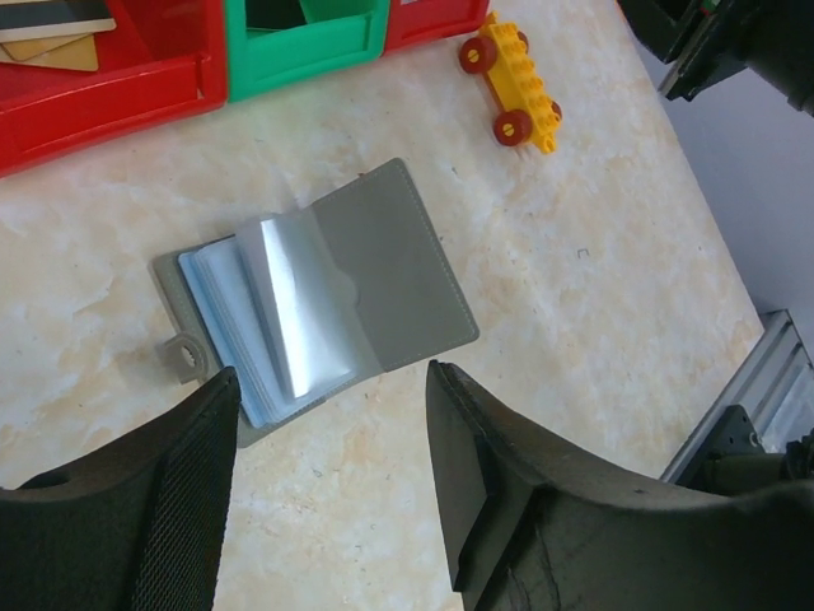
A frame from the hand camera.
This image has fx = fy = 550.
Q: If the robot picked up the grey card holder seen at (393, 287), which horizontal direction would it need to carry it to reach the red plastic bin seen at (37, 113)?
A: Left
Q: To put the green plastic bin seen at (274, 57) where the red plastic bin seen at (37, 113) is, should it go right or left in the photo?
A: Left
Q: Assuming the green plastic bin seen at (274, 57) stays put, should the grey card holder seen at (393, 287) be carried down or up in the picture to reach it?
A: Up
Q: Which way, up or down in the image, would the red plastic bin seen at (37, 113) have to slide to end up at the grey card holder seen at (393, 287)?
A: Down
